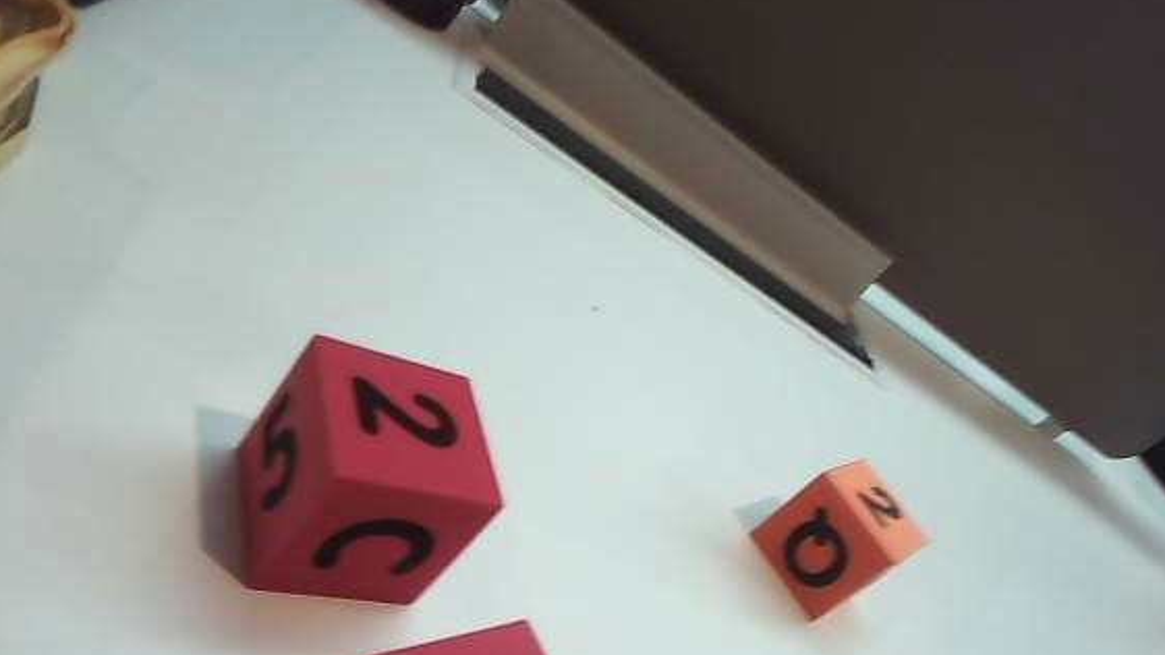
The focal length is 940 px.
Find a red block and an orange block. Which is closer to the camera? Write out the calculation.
Red block: pixel (365, 467), depth ≈ 23.7 cm
Orange block: pixel (840, 531), depth ≈ 42.3 cm
Depths: 23.7 < 42.3
Answer: red block
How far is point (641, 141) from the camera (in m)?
0.709
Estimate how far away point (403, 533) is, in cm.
25.7
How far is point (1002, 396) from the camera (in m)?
0.977
